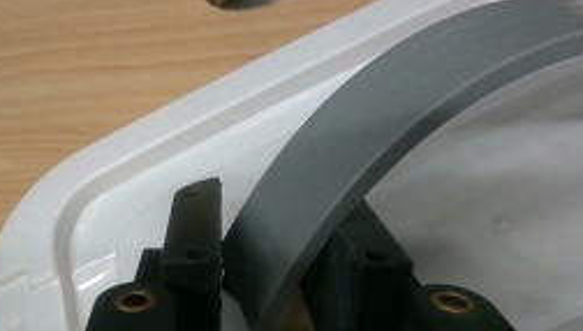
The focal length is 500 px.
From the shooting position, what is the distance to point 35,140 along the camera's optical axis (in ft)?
0.637

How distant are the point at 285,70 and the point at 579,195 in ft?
0.311

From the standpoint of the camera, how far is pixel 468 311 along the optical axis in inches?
2.90

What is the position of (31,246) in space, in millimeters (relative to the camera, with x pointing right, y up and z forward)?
(-85, -26, 152)

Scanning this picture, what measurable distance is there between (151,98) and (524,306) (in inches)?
5.78

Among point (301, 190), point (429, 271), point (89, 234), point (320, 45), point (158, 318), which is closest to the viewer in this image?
point (158, 318)

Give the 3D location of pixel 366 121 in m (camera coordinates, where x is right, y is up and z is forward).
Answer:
(0.012, 0.007, 0.087)

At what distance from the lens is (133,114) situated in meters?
0.191

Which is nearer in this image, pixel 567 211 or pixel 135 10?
pixel 567 211

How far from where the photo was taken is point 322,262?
0.295 ft

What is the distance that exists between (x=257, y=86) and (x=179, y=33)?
6.7 centimetres

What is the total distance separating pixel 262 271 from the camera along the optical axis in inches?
3.50

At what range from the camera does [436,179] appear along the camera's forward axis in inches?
5.16

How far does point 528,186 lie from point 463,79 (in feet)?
0.164

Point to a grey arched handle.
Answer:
[406,72]

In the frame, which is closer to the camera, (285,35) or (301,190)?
(301,190)

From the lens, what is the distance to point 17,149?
19.3cm

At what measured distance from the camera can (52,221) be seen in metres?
0.156
